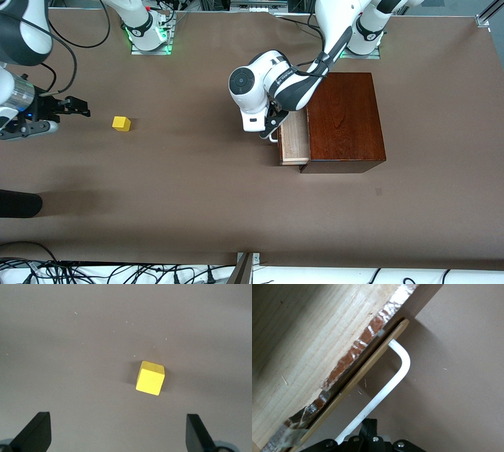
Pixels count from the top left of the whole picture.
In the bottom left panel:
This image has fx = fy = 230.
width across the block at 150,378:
2 inches
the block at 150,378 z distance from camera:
18 inches
